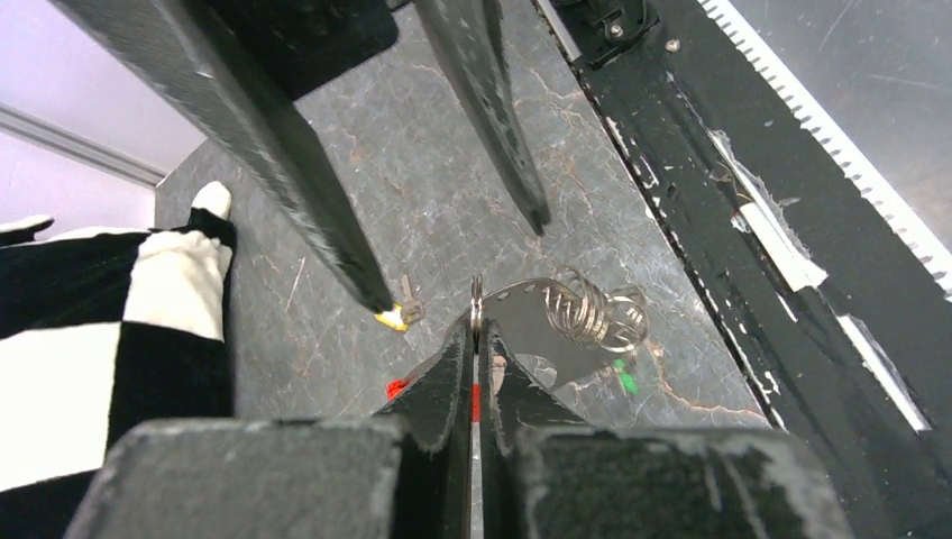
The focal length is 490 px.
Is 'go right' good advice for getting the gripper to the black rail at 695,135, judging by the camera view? yes
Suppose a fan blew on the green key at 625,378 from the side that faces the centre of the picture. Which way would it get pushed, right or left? right
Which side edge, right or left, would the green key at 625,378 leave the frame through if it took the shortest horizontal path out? right
